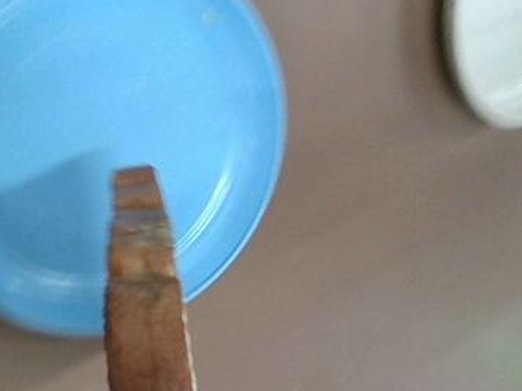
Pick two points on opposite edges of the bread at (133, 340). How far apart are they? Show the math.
Real size: about 1.8 cm
Edge pixels: (105, 344), (185, 335)
Size in the image = sqrt((185 - 105)^2 + (344 - 335)^2) = 81 px
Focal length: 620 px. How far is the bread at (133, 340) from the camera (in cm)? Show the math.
Distance from the camera = focal length * real size / size in the image = 620 * 1.8 / 81 = 13.8 cm
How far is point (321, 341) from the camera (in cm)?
48.5
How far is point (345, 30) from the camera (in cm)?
38.8
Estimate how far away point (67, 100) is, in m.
0.307
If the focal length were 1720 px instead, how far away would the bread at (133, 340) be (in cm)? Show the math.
Distance from the camera = focal length * real size / size in the image = 1720 * 1.8 / 81 = 38.2 cm
